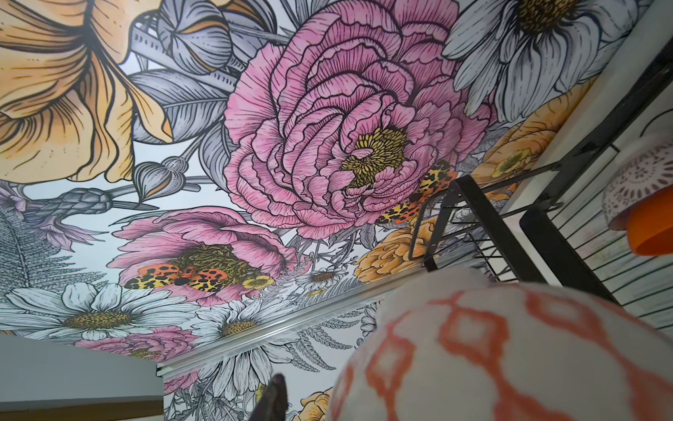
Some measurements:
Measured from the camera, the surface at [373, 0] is 228 mm away.
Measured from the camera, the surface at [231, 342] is 717 mm away.
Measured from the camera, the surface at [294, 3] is 211 mm away.
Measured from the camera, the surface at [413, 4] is 239 mm away.
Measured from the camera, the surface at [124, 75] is 209 mm away.
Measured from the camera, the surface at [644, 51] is 335 mm away.
